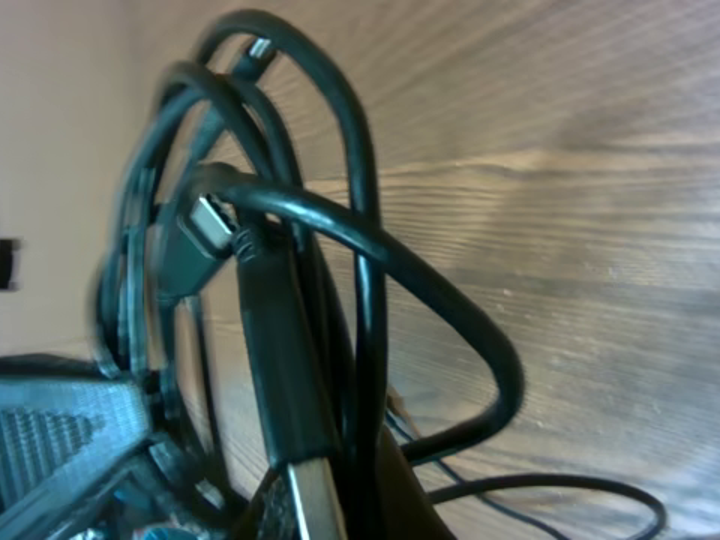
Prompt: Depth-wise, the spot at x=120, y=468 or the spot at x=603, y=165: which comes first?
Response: the spot at x=120, y=468

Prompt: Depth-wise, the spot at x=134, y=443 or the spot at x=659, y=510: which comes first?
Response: the spot at x=134, y=443

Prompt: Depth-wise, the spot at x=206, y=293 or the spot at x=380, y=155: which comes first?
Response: the spot at x=380, y=155

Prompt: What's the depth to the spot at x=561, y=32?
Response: 25.6 cm

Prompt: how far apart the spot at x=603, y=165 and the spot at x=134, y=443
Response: 24.1 cm

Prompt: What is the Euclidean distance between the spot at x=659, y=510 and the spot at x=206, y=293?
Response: 57.0 cm

